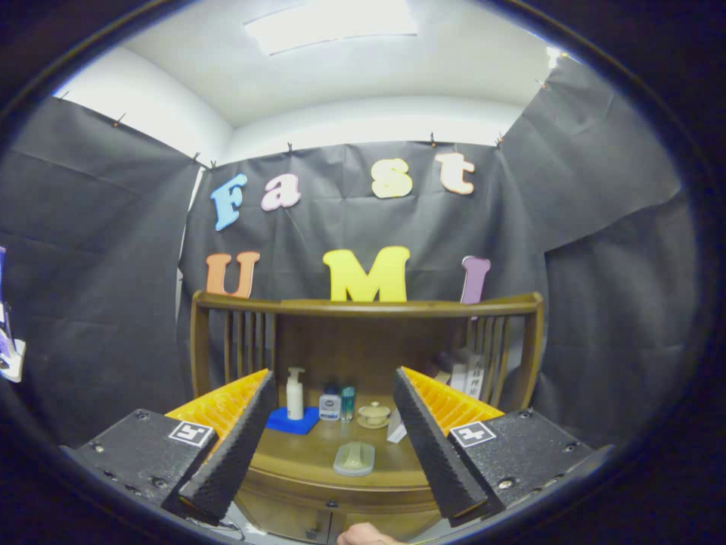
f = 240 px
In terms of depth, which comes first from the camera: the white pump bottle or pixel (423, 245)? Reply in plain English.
Looks like the white pump bottle.
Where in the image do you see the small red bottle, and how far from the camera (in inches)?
I can't answer that: there isn't a small red bottle in the photo.
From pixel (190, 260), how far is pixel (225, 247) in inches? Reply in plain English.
roughly 9.2 in
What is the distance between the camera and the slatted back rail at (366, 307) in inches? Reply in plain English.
Its depth is about 11.6 in.
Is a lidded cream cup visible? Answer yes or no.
Yes.
